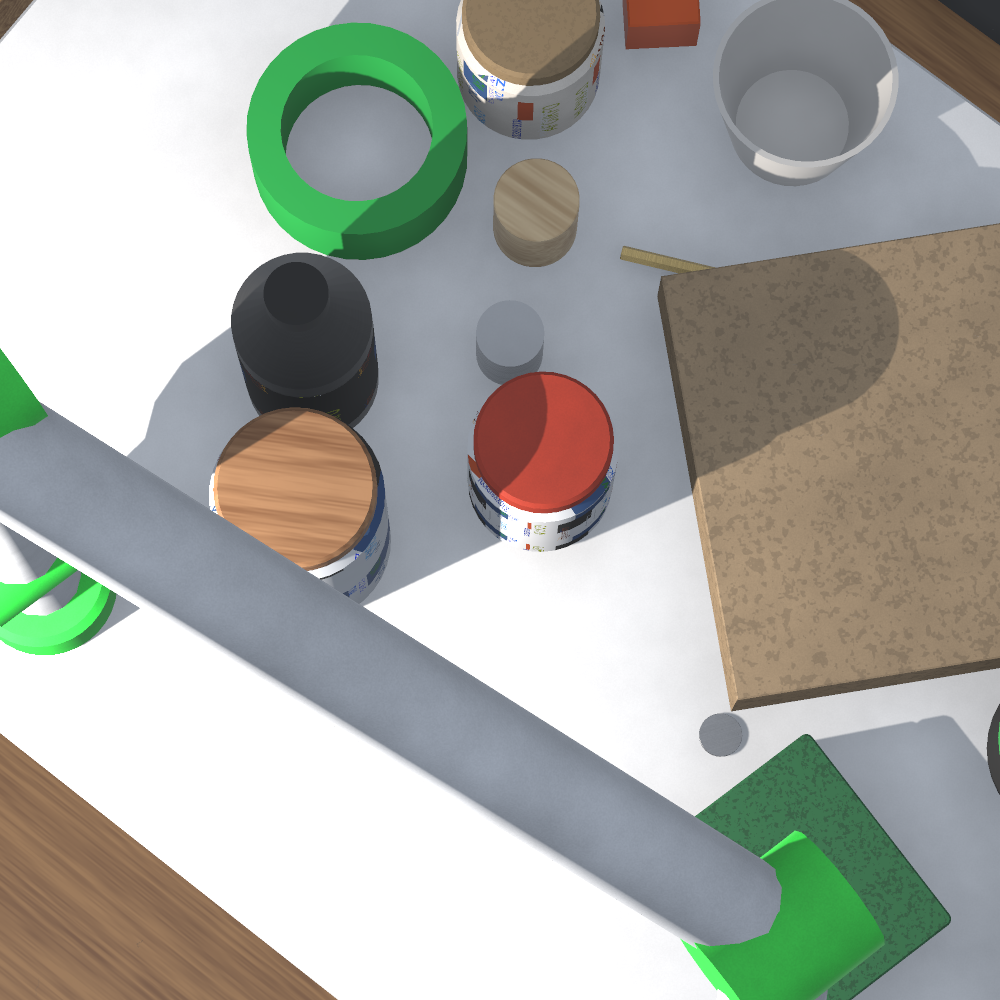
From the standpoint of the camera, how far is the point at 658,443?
176.8 centimetres

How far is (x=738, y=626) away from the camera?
5.604 feet

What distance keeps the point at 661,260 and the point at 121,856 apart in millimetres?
915

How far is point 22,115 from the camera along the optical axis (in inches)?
70.85

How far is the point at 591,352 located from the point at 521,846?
0.253 meters

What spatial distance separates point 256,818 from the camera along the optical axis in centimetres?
172.9

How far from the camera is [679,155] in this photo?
1798 mm

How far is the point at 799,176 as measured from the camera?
1.753 metres

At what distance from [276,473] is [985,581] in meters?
0.357

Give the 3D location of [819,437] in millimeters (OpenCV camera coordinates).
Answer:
(157, -31, 1727)

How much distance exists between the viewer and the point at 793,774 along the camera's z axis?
170.0cm

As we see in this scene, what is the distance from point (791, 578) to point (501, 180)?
0.244 metres

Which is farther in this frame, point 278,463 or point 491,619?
point 491,619

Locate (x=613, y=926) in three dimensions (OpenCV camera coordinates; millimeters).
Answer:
(56, 209, 1720)

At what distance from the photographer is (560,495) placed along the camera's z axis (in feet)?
5.435

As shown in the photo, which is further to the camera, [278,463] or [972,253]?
[972,253]

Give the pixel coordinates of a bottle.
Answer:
[306, 338]
